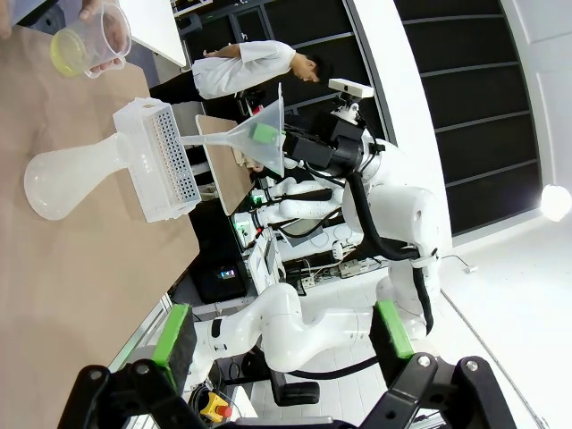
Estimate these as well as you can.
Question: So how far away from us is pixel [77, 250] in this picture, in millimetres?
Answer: 441 mm.

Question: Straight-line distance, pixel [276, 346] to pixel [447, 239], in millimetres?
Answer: 4790 mm.

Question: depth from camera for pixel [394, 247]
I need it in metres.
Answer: 0.537 m.

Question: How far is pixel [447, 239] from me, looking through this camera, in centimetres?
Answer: 471.9 cm.

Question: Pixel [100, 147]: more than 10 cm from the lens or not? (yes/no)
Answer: Yes.

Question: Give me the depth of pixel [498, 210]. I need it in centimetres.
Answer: 471.6 cm.

